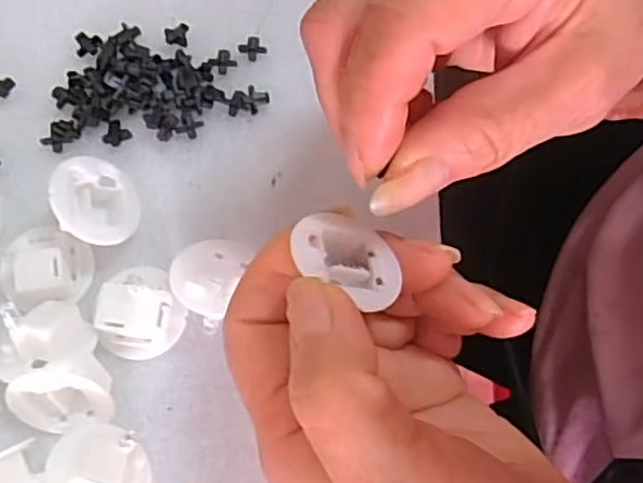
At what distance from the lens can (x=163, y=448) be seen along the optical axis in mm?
223

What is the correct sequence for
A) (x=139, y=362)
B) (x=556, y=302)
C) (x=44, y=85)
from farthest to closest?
(x=556, y=302) > (x=44, y=85) > (x=139, y=362)

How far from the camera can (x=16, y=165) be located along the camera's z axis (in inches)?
9.88

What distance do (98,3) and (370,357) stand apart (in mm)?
200

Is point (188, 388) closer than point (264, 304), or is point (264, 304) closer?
point (264, 304)

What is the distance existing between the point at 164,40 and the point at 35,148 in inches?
2.58

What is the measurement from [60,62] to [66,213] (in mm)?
77

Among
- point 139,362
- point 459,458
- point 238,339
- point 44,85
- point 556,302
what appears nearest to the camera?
point 459,458

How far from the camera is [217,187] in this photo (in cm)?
25.2

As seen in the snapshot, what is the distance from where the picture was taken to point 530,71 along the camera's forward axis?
16.9cm

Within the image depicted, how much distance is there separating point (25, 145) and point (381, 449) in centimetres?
18.6

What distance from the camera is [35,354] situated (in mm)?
214

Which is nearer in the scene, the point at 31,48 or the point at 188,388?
the point at 188,388

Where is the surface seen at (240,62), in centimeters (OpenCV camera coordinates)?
(-3.2, -7.2, 26.5)

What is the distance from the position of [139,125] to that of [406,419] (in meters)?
0.16

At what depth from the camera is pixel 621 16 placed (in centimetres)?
16.9

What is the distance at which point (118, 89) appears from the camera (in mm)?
250

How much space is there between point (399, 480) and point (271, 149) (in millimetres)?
147

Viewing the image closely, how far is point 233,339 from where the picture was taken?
0.18 m

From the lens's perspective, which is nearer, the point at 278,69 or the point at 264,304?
the point at 264,304

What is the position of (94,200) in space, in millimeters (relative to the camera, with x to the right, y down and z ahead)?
(-84, -15, 245)

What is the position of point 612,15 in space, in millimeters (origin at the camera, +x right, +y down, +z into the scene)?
(74, -57, 167)

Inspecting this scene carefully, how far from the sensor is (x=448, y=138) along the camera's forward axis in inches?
6.63
